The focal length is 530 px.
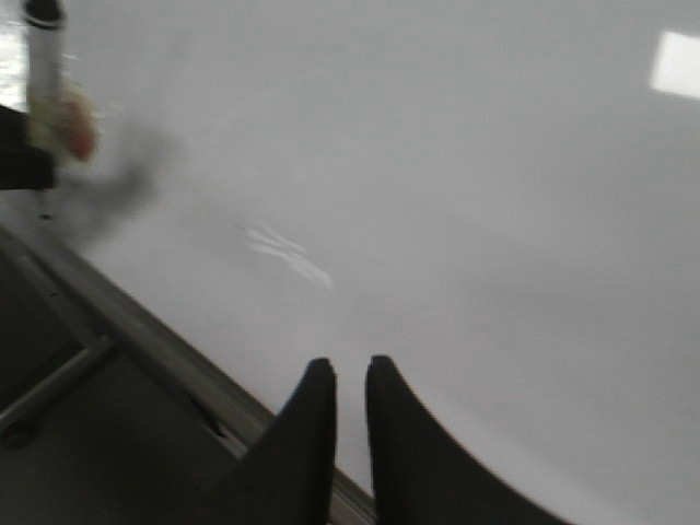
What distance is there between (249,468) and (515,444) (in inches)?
6.38

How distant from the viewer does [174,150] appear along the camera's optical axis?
0.332 metres

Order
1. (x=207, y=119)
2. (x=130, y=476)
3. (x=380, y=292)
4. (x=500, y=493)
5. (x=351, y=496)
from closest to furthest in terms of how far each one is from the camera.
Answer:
(x=500, y=493) < (x=351, y=496) < (x=380, y=292) < (x=207, y=119) < (x=130, y=476)

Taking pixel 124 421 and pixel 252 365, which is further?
pixel 124 421

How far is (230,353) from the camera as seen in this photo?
0.274 metres

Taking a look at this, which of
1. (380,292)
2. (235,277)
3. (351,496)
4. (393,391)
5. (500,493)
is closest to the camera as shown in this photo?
(500,493)

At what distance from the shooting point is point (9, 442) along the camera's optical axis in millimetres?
1161

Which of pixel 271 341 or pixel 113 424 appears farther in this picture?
pixel 113 424

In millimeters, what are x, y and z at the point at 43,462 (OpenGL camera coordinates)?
(-656, -444, -1138)

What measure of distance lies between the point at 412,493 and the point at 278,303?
201 mm

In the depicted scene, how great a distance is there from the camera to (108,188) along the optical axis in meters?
0.341

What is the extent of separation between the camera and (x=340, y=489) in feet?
0.753

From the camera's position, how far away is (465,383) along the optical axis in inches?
8.95

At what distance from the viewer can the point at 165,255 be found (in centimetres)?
30.6

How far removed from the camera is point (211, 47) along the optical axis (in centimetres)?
34.5

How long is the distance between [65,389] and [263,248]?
42.34 inches

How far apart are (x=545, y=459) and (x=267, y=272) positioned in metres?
0.157

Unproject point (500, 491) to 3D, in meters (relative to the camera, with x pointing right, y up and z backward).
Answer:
(0.019, -0.031, -0.070)

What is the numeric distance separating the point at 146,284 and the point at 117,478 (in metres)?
0.958

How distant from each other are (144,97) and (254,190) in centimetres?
11.7

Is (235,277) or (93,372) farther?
(93,372)

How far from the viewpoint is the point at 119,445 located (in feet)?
3.653

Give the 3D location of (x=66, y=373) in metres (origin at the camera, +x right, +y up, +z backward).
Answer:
(-0.604, -0.256, -1.133)
